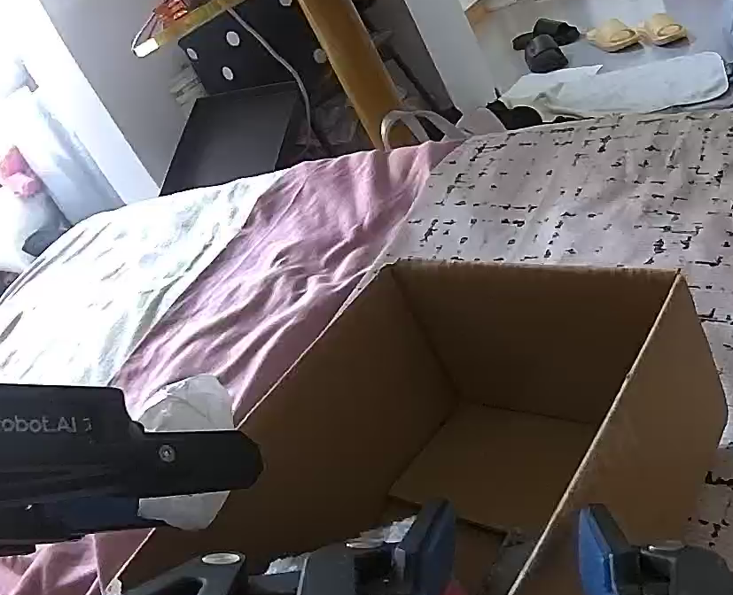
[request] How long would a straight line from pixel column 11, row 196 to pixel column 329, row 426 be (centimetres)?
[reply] About 236.0 centimetres
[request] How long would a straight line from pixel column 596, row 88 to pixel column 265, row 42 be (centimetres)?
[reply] About 88.6 centimetres
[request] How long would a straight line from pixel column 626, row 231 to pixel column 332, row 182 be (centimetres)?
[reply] About 36.8 centimetres
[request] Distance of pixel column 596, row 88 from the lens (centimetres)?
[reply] About 160.5 centimetres
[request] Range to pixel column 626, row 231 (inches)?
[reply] About 15.3 inches
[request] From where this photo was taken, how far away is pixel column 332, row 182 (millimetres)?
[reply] About 691 millimetres
